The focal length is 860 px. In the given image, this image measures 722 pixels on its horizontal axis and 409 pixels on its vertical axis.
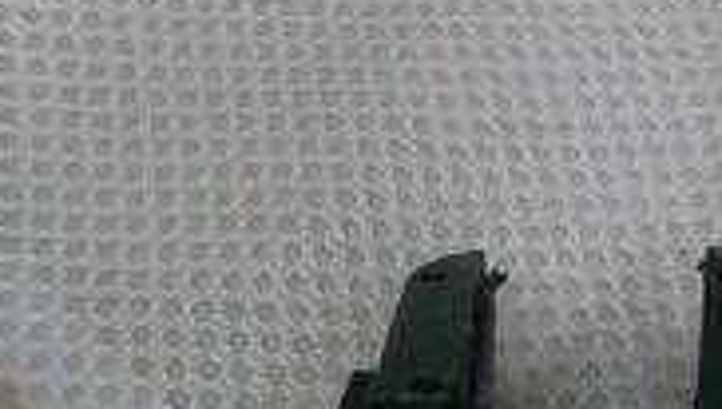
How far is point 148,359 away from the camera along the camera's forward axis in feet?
0.379

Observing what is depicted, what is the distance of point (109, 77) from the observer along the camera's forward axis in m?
0.140

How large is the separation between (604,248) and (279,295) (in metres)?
0.046

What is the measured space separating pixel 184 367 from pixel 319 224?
0.089 ft

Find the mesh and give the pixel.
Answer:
(283, 85)

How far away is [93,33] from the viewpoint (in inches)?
5.57

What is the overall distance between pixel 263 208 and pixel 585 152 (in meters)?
0.048

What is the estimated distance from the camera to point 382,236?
12.5 cm

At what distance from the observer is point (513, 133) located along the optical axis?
13.1cm

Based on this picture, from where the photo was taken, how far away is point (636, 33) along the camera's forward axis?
0.140 meters

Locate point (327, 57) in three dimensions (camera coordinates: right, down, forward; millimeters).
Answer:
(-5, -23, 141)

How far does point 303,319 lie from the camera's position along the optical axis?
0.389 feet

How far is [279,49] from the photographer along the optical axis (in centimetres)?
14.2

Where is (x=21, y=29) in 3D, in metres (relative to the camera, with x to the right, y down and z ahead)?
(-0.049, -0.025, 0.140)

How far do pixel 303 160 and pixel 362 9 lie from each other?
2.9 cm
